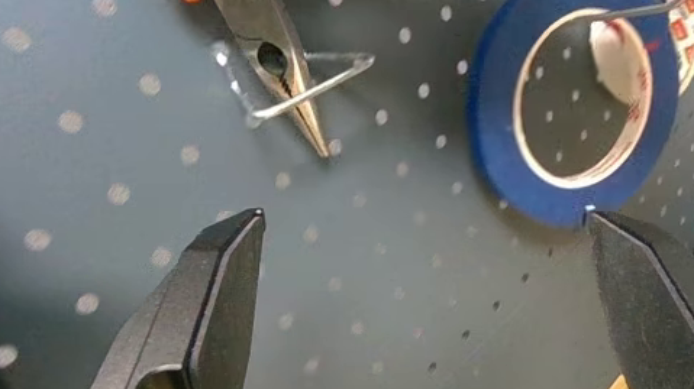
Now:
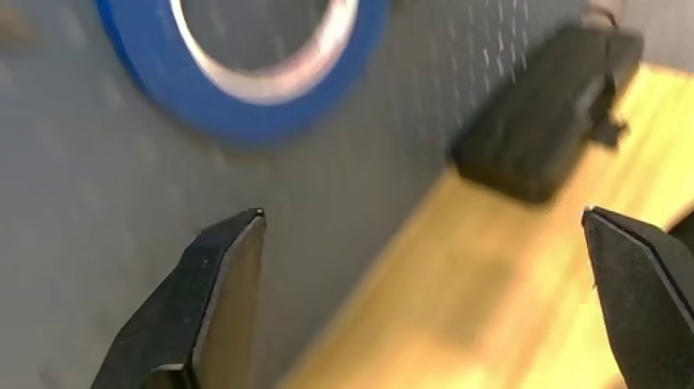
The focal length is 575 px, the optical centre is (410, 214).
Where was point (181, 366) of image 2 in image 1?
on the gripper
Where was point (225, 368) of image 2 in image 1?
on the gripper
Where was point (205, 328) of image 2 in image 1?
on the gripper
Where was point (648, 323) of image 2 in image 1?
on the gripper
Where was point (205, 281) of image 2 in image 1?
on the gripper
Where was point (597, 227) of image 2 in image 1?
on the gripper
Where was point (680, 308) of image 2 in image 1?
on the gripper
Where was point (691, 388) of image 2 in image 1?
on the gripper
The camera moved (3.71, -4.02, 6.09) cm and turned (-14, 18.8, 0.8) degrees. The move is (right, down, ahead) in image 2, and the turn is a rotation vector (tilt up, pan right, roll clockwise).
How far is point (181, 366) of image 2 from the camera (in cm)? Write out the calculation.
Same point in image 1: it moves with the camera, so can't triangulate
Estimated depth ≈ 7.9 cm
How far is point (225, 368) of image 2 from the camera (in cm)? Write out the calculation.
Same point in image 1: it moves with the camera, so can't triangulate
Estimated depth ≈ 9.6 cm
